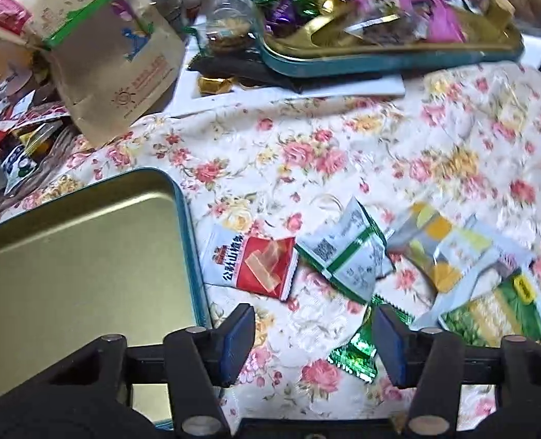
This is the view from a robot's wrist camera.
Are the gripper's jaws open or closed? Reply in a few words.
The gripper is open.

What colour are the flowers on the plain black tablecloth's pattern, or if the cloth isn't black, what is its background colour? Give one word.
White

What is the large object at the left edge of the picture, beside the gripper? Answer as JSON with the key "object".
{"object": "empty gold tray with a blue-green rim"}

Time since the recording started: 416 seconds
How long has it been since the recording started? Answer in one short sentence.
It has been 416 seconds since the recording started.

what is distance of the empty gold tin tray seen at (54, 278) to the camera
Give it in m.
0.298 m.

